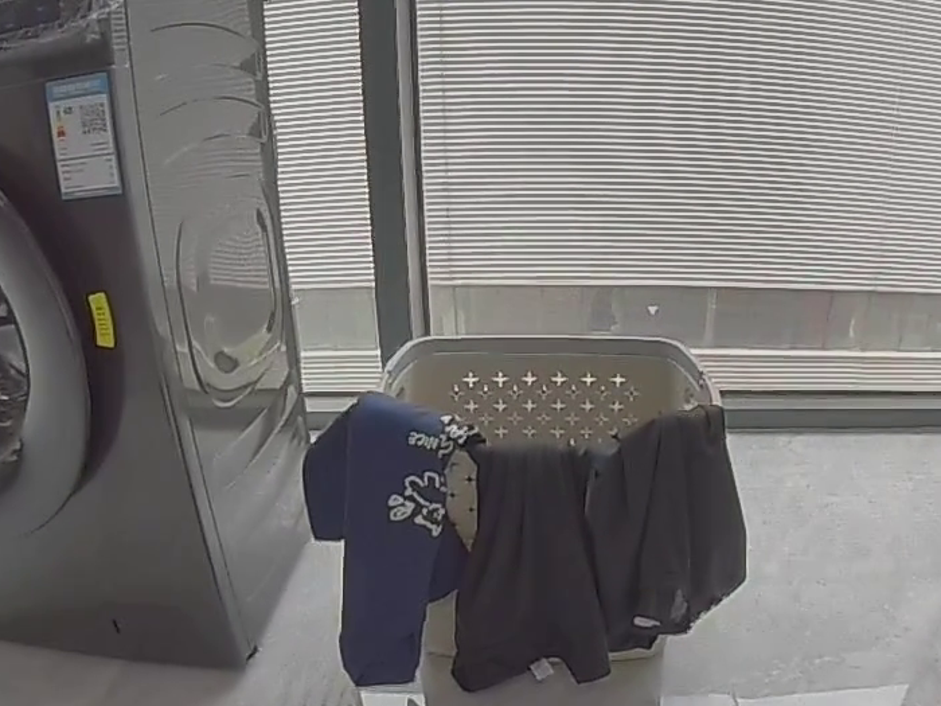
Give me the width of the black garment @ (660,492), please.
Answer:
16.5 centimeters.
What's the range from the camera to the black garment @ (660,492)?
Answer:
70.1 centimeters.
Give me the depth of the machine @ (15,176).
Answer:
56.7 centimeters.
